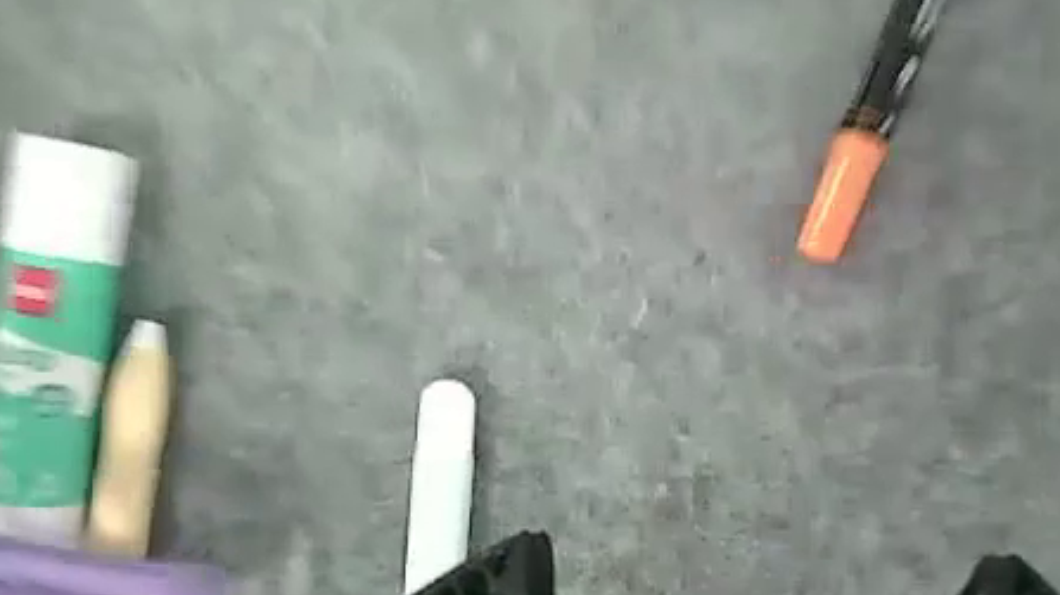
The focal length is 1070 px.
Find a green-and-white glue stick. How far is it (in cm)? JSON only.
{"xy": [67, 193], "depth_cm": 19.9}
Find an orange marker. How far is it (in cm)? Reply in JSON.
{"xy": [816, 245], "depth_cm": 22.2}
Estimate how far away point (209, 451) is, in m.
0.219
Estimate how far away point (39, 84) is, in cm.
21.2
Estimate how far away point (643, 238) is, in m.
0.224
